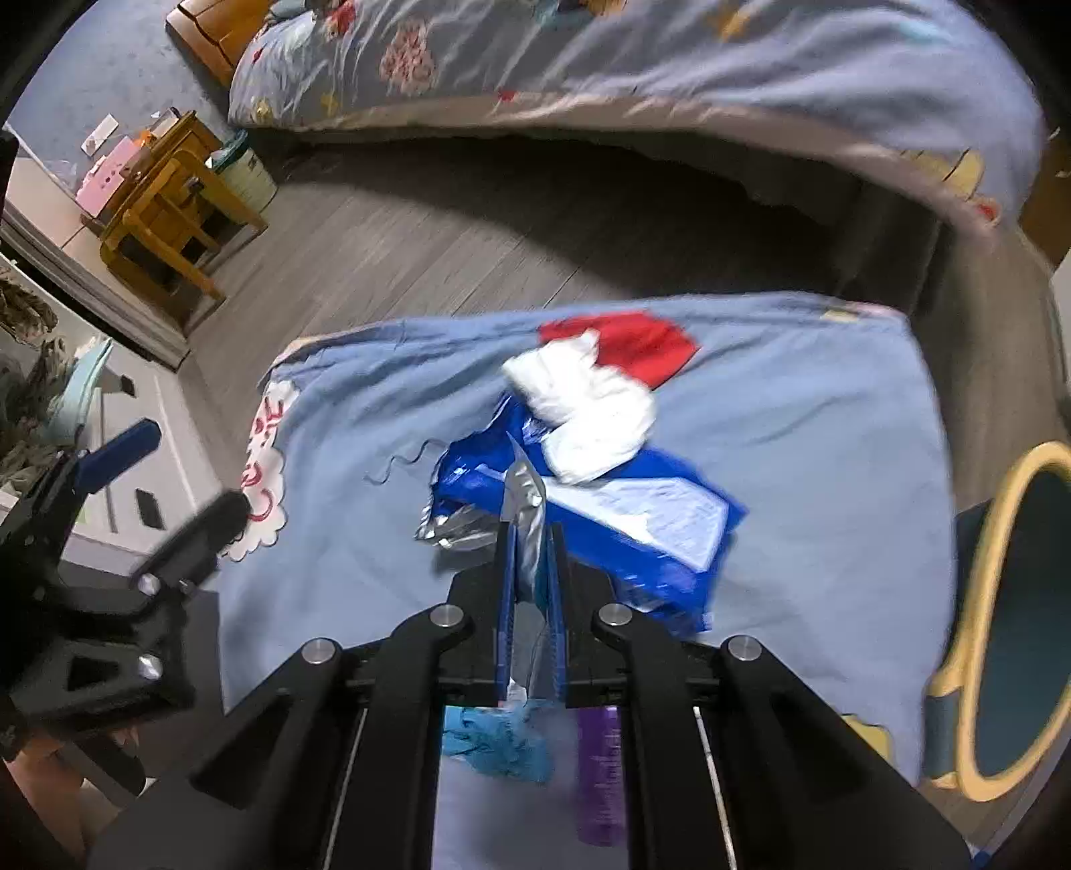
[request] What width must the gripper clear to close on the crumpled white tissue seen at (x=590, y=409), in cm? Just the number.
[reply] 5.3
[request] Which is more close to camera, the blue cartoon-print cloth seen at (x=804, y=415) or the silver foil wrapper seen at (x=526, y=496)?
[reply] silver foil wrapper
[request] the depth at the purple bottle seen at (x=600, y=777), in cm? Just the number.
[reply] 13.9
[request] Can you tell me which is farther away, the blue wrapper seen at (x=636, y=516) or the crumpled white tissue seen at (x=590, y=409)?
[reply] crumpled white tissue
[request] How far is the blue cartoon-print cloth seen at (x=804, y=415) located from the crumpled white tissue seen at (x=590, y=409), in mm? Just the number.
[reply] 125
